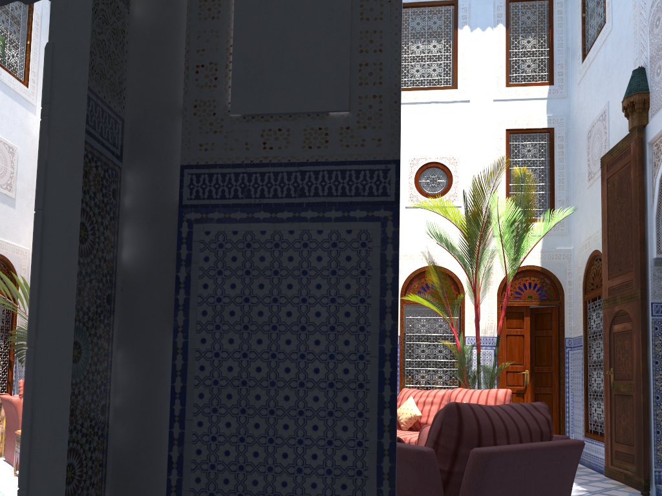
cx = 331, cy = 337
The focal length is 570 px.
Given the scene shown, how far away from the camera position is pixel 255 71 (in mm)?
1215

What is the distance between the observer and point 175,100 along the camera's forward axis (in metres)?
1.25

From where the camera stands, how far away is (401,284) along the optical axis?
5778 millimetres

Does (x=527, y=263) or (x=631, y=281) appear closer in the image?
(x=631, y=281)

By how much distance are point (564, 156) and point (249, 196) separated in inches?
211

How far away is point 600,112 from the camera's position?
15.9 feet

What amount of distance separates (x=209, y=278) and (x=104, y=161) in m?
0.32

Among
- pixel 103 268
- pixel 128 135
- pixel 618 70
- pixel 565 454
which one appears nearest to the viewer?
pixel 103 268

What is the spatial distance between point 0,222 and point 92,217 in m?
5.44

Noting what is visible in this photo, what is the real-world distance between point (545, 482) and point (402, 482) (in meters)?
0.51

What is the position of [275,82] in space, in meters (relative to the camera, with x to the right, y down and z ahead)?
(-0.12, -0.54, 1.21)

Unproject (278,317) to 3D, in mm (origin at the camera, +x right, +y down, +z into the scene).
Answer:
(-109, -41, 1174)

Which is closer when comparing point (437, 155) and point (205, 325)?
point (205, 325)

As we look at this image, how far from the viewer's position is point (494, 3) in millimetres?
5882

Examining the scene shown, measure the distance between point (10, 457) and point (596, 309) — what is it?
204 inches

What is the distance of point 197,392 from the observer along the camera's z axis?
46.6 inches

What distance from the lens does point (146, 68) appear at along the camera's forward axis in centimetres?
127

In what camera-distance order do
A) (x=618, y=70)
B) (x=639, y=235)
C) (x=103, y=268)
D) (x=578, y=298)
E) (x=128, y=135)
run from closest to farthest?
1. (x=103, y=268)
2. (x=128, y=135)
3. (x=639, y=235)
4. (x=618, y=70)
5. (x=578, y=298)

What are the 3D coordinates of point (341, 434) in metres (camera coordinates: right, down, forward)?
(0.02, 0.20, 1.14)

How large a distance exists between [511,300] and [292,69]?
15.8 feet

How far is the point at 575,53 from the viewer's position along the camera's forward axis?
5.58m

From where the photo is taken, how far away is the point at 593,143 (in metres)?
5.00
